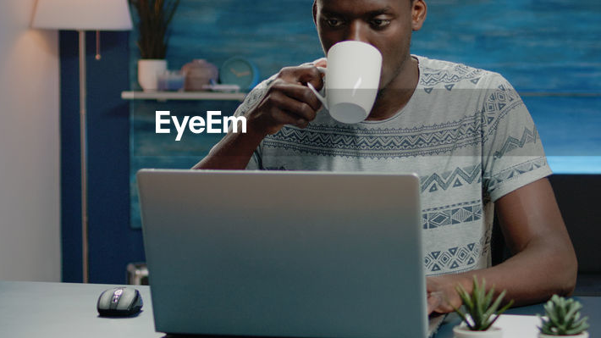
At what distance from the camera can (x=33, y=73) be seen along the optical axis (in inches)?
150

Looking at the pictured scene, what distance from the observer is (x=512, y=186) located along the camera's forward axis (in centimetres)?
158

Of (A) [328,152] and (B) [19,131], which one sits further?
(B) [19,131]

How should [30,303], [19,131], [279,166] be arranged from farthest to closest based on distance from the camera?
[19,131], [279,166], [30,303]

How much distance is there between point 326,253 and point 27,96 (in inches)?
114

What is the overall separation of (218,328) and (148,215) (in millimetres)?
166

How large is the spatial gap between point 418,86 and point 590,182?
215 centimetres

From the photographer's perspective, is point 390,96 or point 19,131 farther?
point 19,131

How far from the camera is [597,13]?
3.80 metres

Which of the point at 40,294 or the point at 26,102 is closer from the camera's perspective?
the point at 40,294

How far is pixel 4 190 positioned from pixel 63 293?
2203 mm

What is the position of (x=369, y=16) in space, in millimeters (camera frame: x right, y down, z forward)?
(109, -241, 1552)

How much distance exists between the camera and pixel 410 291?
3.63 ft

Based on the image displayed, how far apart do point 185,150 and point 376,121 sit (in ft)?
8.28

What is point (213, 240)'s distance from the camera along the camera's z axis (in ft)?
3.67

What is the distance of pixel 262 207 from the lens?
1.09m

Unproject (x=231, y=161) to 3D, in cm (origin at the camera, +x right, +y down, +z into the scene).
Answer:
(-12, -1, 166)

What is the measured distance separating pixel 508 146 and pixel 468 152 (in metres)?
0.07

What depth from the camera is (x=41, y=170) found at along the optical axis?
395 centimetres

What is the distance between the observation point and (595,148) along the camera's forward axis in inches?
151

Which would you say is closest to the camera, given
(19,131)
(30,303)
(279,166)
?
(30,303)

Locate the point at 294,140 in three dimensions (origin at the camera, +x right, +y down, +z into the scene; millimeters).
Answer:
(-10, -51, 1750)

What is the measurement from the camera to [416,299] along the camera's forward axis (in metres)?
1.12
